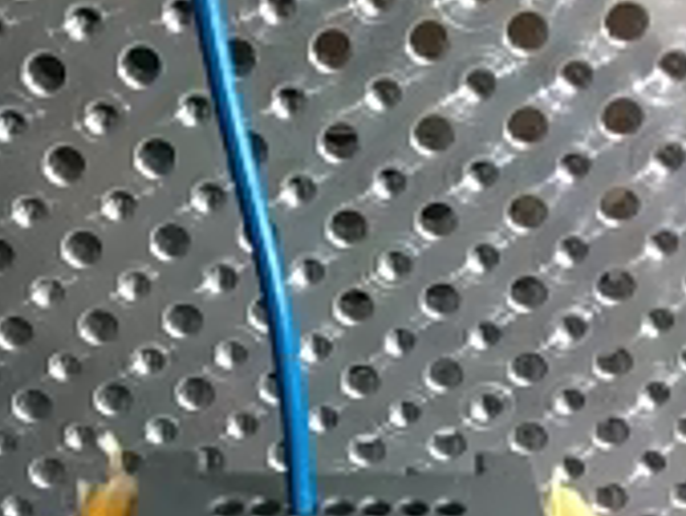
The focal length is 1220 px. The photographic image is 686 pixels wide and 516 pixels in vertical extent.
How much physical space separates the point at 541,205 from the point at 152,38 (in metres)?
0.09

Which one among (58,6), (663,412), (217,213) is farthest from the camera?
(663,412)

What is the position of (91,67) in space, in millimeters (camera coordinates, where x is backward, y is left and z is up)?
(-258, 52, 40)

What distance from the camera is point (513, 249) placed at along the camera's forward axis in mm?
277

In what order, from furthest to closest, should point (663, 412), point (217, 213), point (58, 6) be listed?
point (663, 412), point (217, 213), point (58, 6)

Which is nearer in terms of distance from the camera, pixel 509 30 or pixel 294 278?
pixel 509 30

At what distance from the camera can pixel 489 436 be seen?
29.8 centimetres

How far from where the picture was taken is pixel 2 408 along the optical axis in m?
0.29

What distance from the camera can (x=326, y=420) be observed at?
30.0 cm

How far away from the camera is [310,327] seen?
28.5 centimetres

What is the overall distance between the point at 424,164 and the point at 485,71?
0.93 inches

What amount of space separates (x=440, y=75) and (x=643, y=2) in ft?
0.14

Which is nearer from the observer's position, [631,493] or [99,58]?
[99,58]

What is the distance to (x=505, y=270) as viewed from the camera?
0.28 metres

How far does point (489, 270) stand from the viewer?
28.0 centimetres

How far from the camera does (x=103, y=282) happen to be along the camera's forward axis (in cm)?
27.9

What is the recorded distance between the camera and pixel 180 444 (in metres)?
0.30

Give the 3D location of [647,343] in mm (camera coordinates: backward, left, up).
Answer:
(-288, -72, -20)

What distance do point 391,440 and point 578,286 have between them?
0.195ft

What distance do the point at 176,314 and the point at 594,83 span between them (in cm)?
10.7

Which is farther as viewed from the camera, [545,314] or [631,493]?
[631,493]

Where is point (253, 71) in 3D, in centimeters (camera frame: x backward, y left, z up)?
(-26.0, 1.9, 3.9)

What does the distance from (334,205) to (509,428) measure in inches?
2.87
